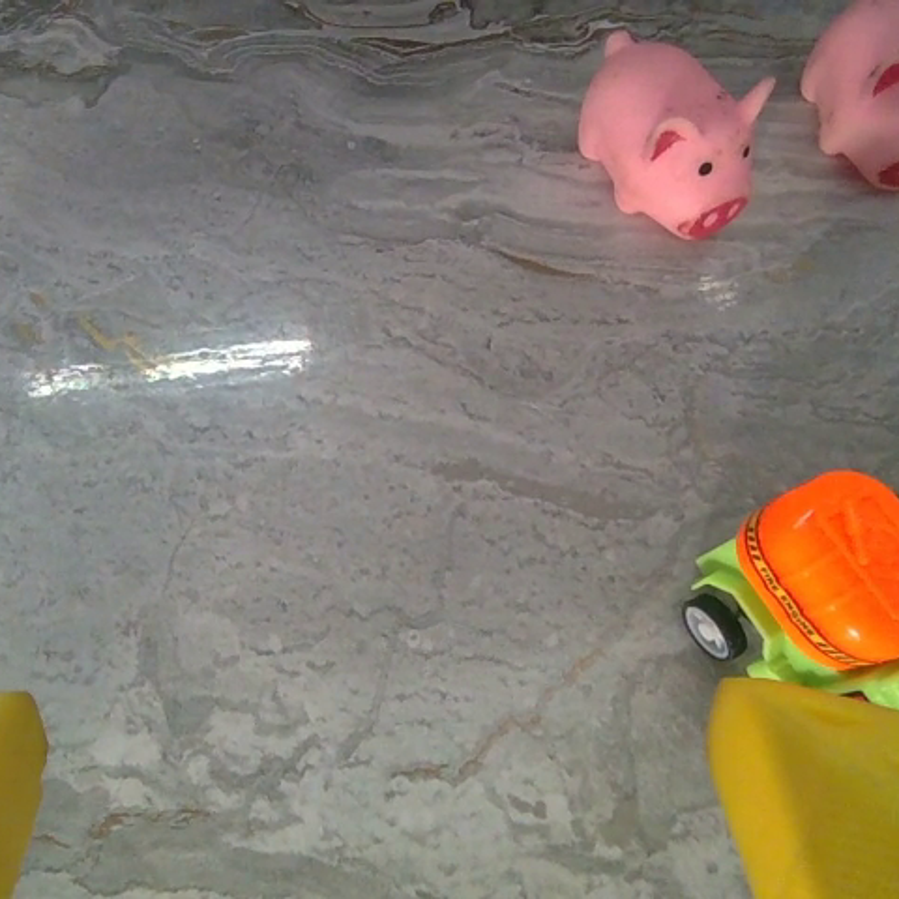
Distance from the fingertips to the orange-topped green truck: 7.6 cm.
